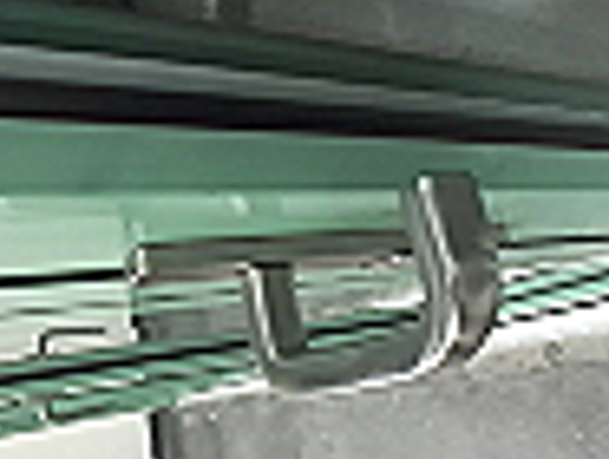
**Question:** Pick the nearer of point (9, 383) and point (507, 219).
**Answer:** point (507, 219)

**Question:** Point (206, 278) and point (9, 383): distance? (in centimeters) Just the number.
**Answer:** 97.4

**Question:** Of point (579, 344) and point (278, 180), which lies nearer to the camera?
**Answer:** point (278, 180)

**Question:** How far off is point (206, 278) from whoever took this picture? (in centimeters) Just the number.
**Answer:** 23.3

**Question:** Report the depth value at point (9, 55). (in centimeters) Just the number.
**Answer:** 15.4

**Question:** If I'm looking through this camera, how far away is point (500, 370)? (in centimeters) Just the number.
**Answer:** 158.3

